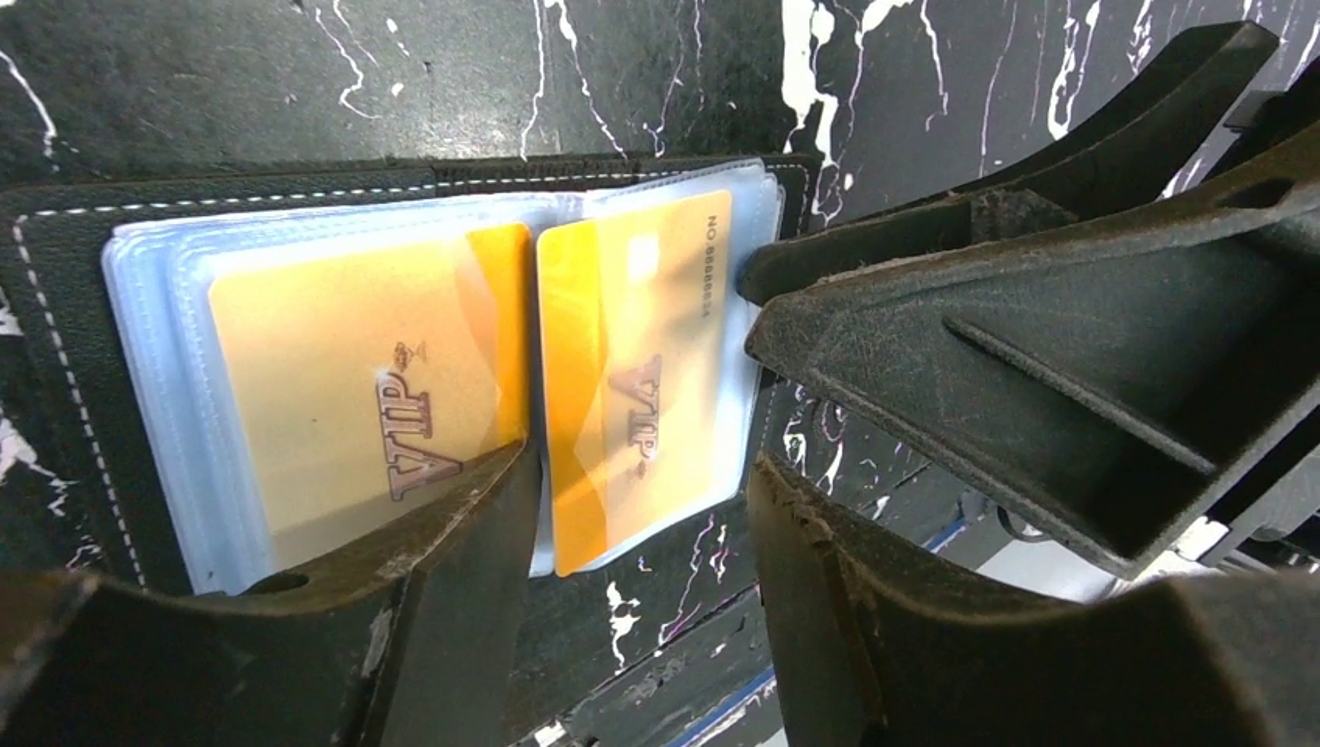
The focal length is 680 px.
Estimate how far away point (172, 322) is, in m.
0.10
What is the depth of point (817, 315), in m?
0.12
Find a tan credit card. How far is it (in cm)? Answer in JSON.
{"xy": [372, 338], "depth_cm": 11.3}
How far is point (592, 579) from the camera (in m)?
0.19
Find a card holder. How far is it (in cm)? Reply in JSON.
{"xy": [61, 218], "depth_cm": 9.0}
